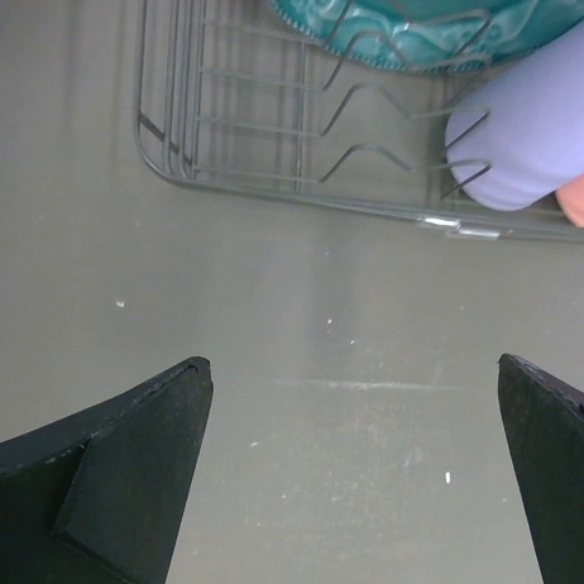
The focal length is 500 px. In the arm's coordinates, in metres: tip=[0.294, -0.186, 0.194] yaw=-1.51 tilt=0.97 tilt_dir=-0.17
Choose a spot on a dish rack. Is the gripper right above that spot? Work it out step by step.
Dish rack: pixel (248, 110)
Where the gripper would land: (265, 351)
Offset right in the picture ≈ -0.013 m
Offset up in the picture ≈ 0.157 m
Picture right, in the arm's axes = (cos(yaw), sin(yaw)) = (cos(-1.51), sin(-1.51)) = (0.061, -0.998)
Picture up, in the arm's axes = (-sin(yaw), cos(yaw)) = (0.998, 0.061)
Move = offset right × picture right + offset up × picture up = -0.013 × (0.061, -0.998) + 0.157 × (0.998, 0.061) = (0.156, 0.023) m
Target = tip + move = (0.294, -0.186) + (0.156, 0.023) = (0.450, -0.163) m
Length of the move = √(0.156² + 0.023²) = 0.158 m
Lined up (within 0.02 m)? 0.158 ≥ 0.02, so no
